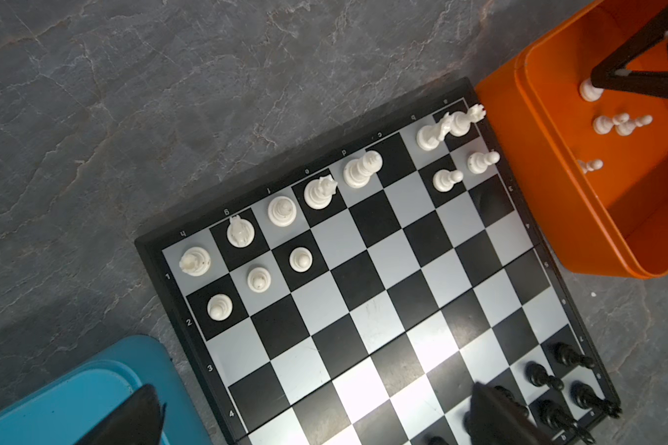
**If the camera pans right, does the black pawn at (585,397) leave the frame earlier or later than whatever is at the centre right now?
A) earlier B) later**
B

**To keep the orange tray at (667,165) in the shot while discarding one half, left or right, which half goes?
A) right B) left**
B

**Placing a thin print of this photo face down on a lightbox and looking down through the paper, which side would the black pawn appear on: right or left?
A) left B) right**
A

